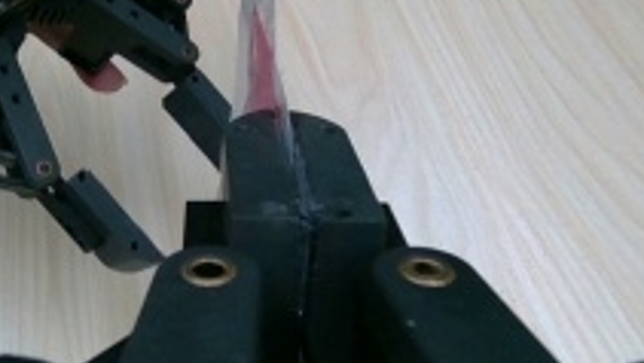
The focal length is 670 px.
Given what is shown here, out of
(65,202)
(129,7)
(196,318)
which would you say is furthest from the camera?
(129,7)

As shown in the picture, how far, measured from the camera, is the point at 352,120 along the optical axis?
0.363 metres

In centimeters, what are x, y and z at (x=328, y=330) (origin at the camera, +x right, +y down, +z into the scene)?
(0.0, 1.8, 8.3)

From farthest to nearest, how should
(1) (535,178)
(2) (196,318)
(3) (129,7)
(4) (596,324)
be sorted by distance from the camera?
(1) (535,178) > (4) (596,324) > (3) (129,7) > (2) (196,318)

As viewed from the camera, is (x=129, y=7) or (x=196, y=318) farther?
(x=129, y=7)

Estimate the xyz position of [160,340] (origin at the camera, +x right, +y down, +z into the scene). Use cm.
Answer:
(-1.5, 1.4, 6.0)

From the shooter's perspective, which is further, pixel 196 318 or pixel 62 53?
pixel 62 53

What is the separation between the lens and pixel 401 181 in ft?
1.137

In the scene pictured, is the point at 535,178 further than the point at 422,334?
Yes

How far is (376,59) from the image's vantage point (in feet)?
1.273

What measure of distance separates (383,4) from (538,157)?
13.1cm

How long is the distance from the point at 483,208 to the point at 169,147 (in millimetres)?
160

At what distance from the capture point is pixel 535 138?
1.219 ft

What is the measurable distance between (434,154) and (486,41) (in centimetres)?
9.2

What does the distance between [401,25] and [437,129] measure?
7.8 cm

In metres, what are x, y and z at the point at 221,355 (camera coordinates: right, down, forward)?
(-0.009, 0.015, 0.059)

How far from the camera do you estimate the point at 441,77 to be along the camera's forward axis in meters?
0.387

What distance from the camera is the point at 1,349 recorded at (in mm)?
275

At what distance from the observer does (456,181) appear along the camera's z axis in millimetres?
351

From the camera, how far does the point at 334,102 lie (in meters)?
0.368

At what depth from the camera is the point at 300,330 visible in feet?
0.274

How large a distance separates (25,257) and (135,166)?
7.0 centimetres

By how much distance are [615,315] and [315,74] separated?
0.187 meters
